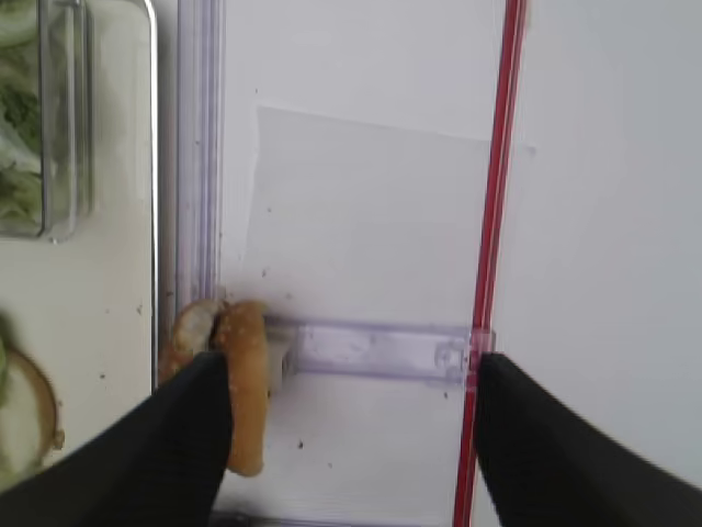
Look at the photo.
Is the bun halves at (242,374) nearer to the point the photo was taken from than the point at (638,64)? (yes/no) Yes.
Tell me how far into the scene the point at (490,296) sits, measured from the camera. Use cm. 31.5 cm.
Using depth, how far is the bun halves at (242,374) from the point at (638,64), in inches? 10.3 in.
